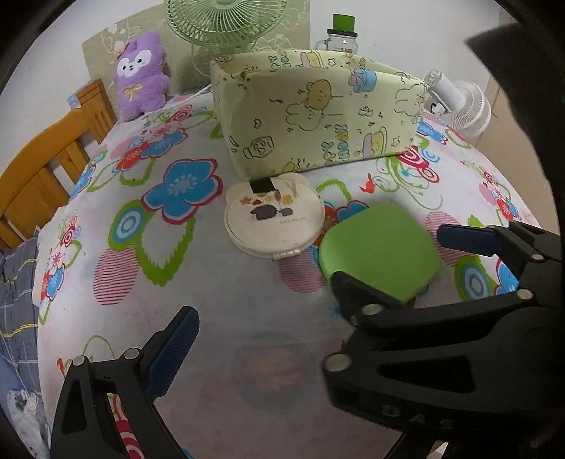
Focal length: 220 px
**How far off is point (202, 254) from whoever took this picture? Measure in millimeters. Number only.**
148

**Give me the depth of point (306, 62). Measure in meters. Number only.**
0.209

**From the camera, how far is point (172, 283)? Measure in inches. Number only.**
5.3

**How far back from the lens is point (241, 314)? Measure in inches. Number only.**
4.9

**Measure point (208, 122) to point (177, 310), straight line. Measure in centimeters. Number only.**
27.1

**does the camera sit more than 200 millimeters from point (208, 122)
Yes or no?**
Yes

